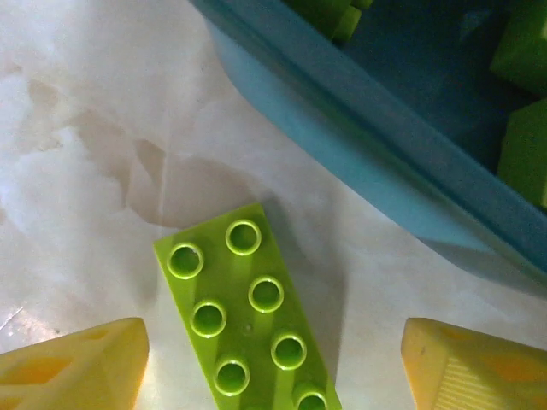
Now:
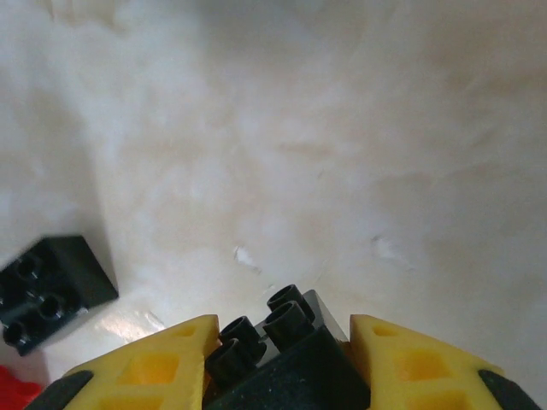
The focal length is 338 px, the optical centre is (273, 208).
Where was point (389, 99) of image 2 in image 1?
out of view
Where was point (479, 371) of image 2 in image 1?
on the gripper
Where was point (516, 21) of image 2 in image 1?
out of view
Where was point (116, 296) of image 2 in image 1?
out of view
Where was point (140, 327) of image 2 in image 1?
out of view
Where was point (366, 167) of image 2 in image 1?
out of view
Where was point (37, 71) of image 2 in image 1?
[73, 269]
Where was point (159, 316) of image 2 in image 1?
out of view
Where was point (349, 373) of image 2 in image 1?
on the gripper
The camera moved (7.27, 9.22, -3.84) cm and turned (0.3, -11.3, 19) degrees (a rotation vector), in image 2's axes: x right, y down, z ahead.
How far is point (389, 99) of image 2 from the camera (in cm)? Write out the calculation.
In image 1: out of view, so can't triangulate
Estimated depth ≈ 12.4 cm
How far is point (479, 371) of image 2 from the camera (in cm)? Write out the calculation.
In image 1: it moves with the camera, so can't triangulate
Estimated depth ≈ 6.2 cm
